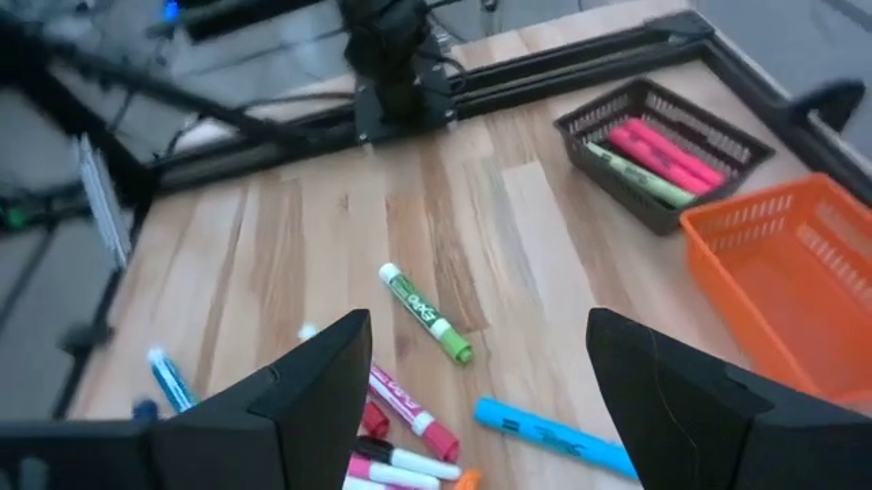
Q1. Give the two-axis move, ignoring depth, that centers the gripper on the pink marker at column 431, row 430.
A. 0.015 m to the left, 0.181 m down B. 0.015 m to the left, 0.181 m up
A1. A.

Q2. Tell me how much farther the gripper must advance to line up with the light green marker at column 428, row 315.
A. 0.236 m B. 0.899 m C. 0.461 m D. 1.755 m
A2. A.

Q3. Operator question: how far should I jog the arm left/right and up/down to center on the blue highlighter at column 497, row 415?
A. 0.032 m to the left, 0.168 m down B. 0.032 m to the left, 0.168 m up C. 0.032 m to the right, 0.168 m down D. 0.032 m to the right, 0.168 m up
A3. C.

Q4. How much approach distance remains between the fingertips and the blue highlighter at column 497, row 415?
A. 0.157 m B. 0.051 m C. 0.108 m D. 0.074 m
A4. A.

Q5. The pink marker at column 431, row 430 — depth?
A. 0.320 m B. 0.174 m
A5. A.

Q6. If you want to line up with the light green marker at column 428, row 315, is it a left or a right move?
A. left B. right
A6. A.

